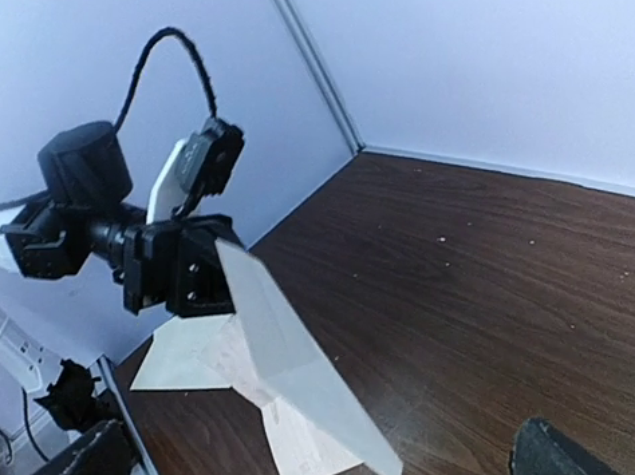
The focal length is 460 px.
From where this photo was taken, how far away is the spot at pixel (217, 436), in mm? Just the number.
557

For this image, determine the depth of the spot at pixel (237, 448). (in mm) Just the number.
529

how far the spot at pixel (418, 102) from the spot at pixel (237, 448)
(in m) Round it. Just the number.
0.65

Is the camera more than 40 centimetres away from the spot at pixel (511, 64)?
Yes.

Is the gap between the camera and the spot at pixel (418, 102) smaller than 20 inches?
No.

